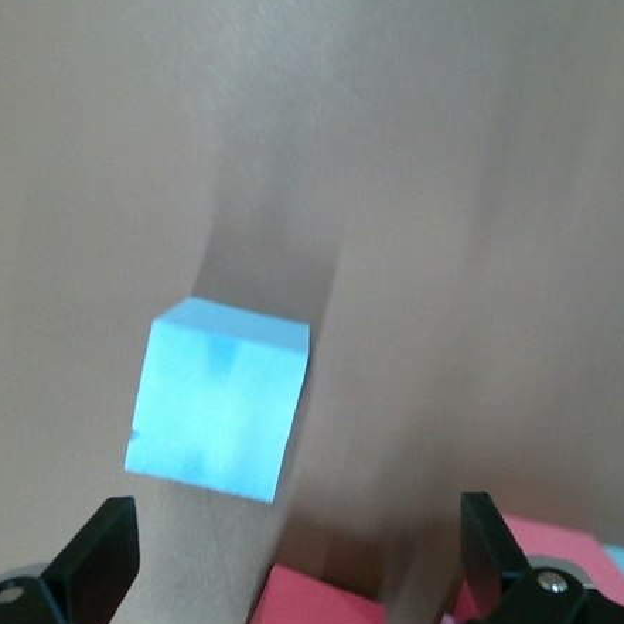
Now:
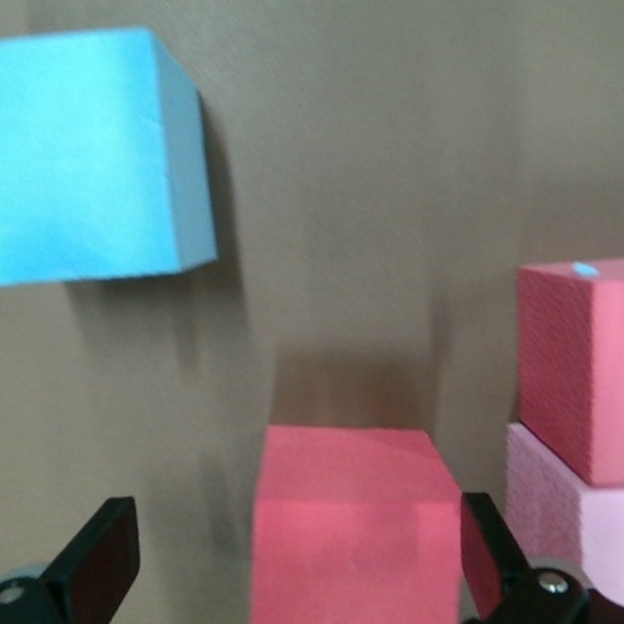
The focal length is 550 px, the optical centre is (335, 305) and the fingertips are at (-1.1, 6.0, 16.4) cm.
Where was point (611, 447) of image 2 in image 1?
out of view
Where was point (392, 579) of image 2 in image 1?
out of view
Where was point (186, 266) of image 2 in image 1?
[275, 488]
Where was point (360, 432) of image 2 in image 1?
[339, 592]
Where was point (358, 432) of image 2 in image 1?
[338, 592]
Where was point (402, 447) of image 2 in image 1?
[365, 617]
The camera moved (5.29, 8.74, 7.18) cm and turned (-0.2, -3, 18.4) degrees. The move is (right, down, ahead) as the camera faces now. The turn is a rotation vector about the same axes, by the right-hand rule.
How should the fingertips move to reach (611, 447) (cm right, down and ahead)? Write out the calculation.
Match in image 1: out of view, so can't triangulate
Depth by eye: about 15.6 cm
Right of the camera = (x - centre x) * depth / focal length = (611 - 335) * 15.6 / 550 = 7.8 cm
Down from the camera = (y - centre y) * depth / focal length = (447 - 305) * 15.6 / 550 = 4.0 cm
Offset = (right, down, depth) - fingertips = (7.8, 4.0, 15.6) - (-1.1, 6.0, 16.4) = (8.9, -2.0, -0.8) cm
Between the fingers? no
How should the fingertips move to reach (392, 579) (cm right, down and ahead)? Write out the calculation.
Match in image 1: out of view, so can't triangulate
Depth by eye: about 15.3 cm
Right of the camera = (x - centre x) * depth / focal length = (392 - 335) * 15.3 / 550 = 1.6 cm
Down from the camera = (y - centre y) * depth / focal length = (579 - 305) * 15.3 / 550 = 7.6 cm
Offset = (right, down, depth) - fingertips = (1.6, 7.6, 15.3) - (-1.1, 6.0, 16.4) = (2.7, 1.6, -1.1) cm
Between the fingers? maybe
